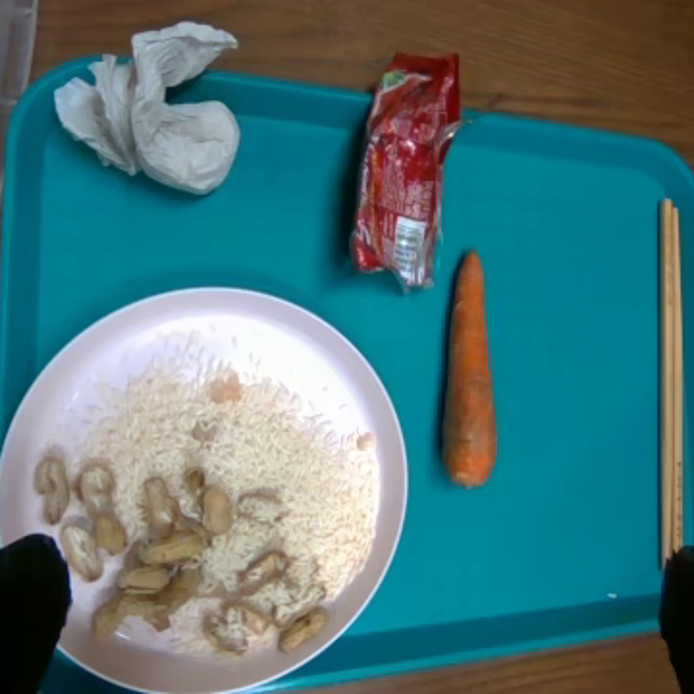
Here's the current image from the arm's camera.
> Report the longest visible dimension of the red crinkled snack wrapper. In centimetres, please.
Roughly 11.6 cm at its longest.
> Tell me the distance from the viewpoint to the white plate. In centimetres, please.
31.2 cm from the camera.
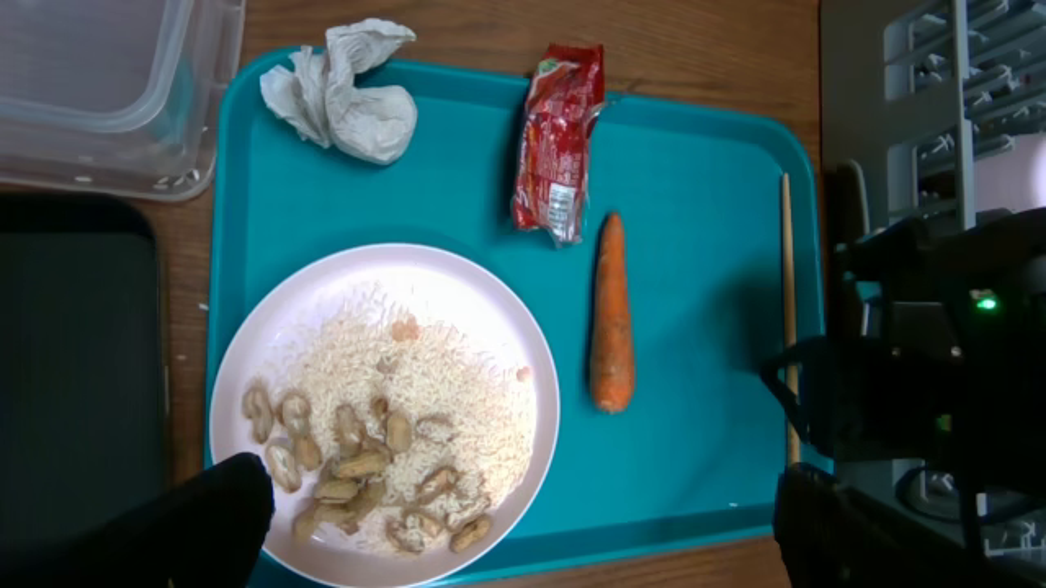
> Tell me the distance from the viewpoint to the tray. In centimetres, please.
36.3 cm from the camera.
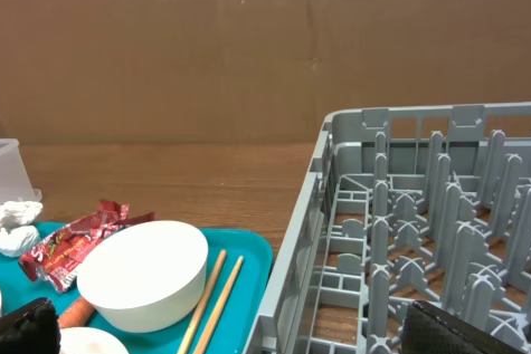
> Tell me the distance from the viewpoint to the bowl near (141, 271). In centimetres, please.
33.3 cm from the camera.
